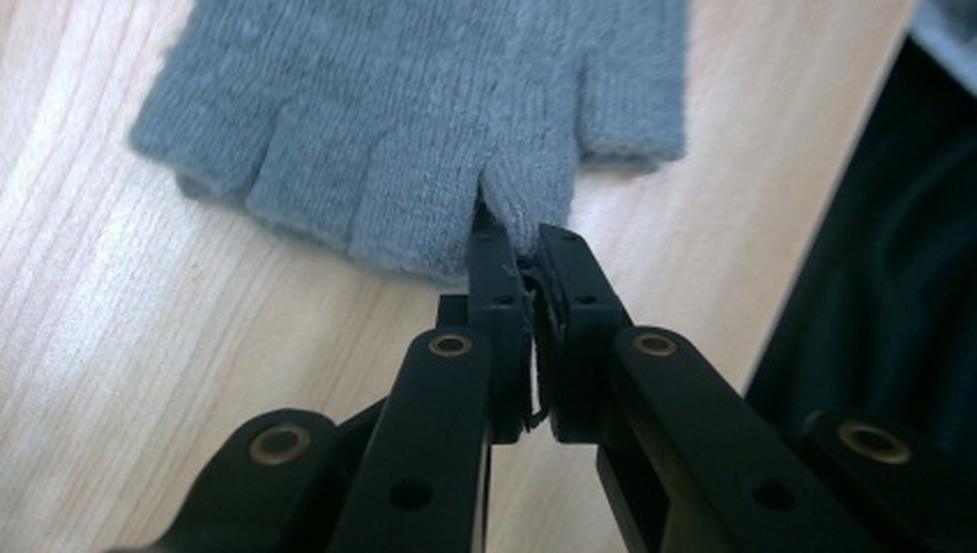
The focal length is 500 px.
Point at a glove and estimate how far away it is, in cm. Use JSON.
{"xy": [427, 104], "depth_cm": 10.8}
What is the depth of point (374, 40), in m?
0.123
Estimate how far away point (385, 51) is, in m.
0.123
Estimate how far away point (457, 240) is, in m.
0.105
